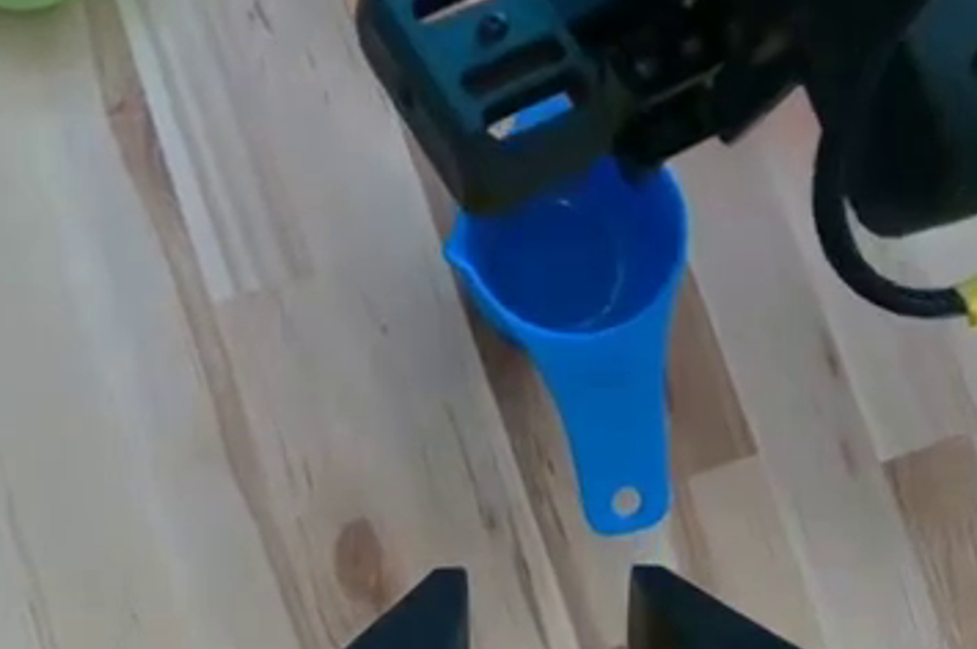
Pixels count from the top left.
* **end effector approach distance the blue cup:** 222 millimeters
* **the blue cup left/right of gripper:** right
